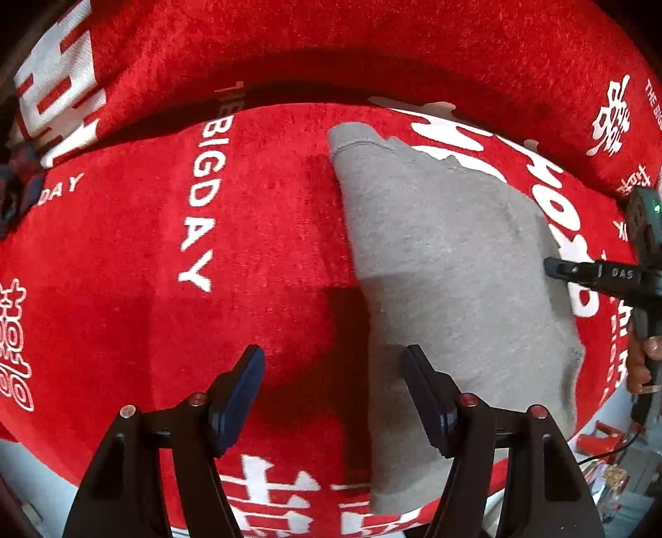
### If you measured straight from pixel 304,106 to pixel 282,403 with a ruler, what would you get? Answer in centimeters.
about 32.1 centimeters

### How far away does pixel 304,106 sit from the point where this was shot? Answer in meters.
about 0.260 meters

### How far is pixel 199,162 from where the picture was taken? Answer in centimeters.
about 24.2 centimeters

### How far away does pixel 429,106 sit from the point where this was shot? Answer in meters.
about 0.274 meters

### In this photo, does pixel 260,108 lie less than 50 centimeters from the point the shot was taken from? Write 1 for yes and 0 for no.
1

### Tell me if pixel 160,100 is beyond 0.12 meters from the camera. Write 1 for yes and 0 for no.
1

